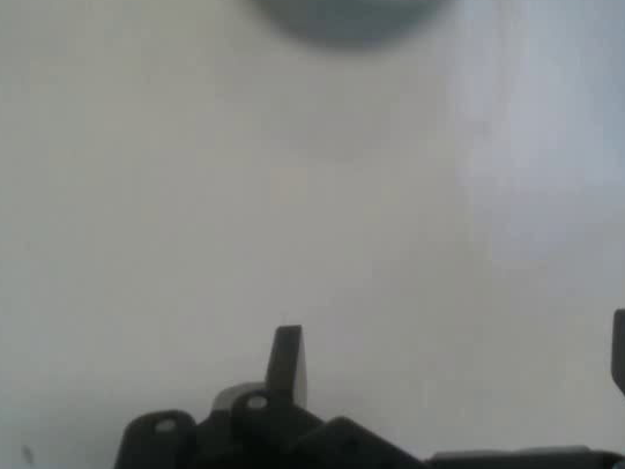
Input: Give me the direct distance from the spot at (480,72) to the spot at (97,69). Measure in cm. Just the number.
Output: 23.9
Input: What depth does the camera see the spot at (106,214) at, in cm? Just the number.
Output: 43.5
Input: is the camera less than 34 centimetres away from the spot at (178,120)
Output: no
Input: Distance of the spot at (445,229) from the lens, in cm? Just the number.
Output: 43.4
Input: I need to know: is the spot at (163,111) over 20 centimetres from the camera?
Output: yes
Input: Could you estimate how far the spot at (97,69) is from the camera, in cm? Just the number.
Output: 43.8
